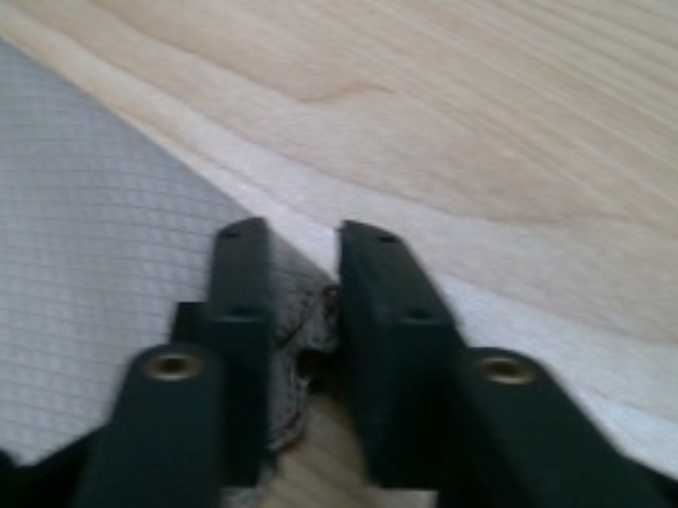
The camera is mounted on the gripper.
From where the picture was taken, the spot at pixel (382, 399) is about 7.6 cm away.
distance from the spot at pixel (142, 275) to the spot at pixel (137, 139) is roughly 3.0 cm
The depth of the spot at pixel (32, 117) minus the depth of the spot at pixel (241, 328) comes out to 4.3 cm.
In the real scene, the spot at pixel (382, 399) and the spot at pixel (241, 328) are separated by 1.9 cm, point to point.
The spot at pixel (210, 91) lies at roughly 13.6 cm from the camera.
The camera sees the spot at pixel (137, 139) at a depth of 11.1 cm.
Of the spot at pixel (292, 57) and the spot at pixel (142, 275), the more remote from the camera is the spot at pixel (292, 57).
As the crow flies, the spot at pixel (32, 117) to the spot at pixel (292, 57) is 5.9 cm.
